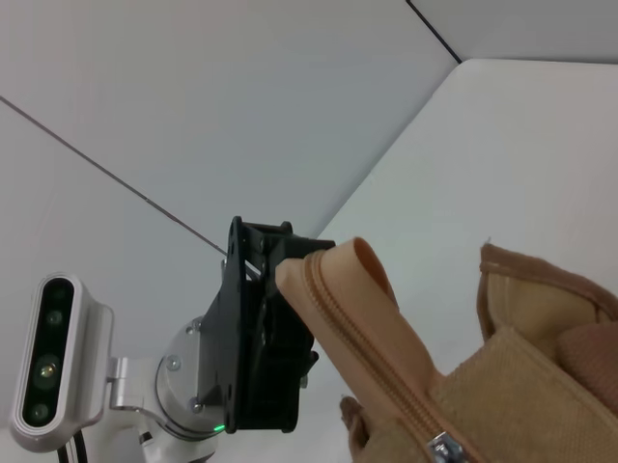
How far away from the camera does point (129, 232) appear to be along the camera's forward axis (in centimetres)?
72.0

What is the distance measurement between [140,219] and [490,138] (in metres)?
0.422

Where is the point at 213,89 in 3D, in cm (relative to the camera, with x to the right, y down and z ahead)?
(-12.3, -17.4, 71.0)

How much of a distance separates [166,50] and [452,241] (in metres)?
0.390

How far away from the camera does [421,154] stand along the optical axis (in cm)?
72.4

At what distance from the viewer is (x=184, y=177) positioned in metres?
0.726

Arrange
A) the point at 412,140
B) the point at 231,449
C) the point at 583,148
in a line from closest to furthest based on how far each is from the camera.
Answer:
the point at 583,148, the point at 231,449, the point at 412,140

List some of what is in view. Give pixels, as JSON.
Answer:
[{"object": "zipper", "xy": [372, 370]}]

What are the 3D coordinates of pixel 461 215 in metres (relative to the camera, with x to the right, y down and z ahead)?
(0.149, -0.018, 0.600)

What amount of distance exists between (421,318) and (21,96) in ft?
1.587

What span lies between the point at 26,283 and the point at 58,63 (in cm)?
25.6

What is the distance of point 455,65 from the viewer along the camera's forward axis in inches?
31.58

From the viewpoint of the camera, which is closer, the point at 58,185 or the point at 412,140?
the point at 58,185

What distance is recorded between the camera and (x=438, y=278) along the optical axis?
22.45 inches

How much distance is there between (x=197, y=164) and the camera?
2.387 feet

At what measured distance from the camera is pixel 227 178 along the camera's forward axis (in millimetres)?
746

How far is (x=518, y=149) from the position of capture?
59.5 centimetres

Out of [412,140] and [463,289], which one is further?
[412,140]
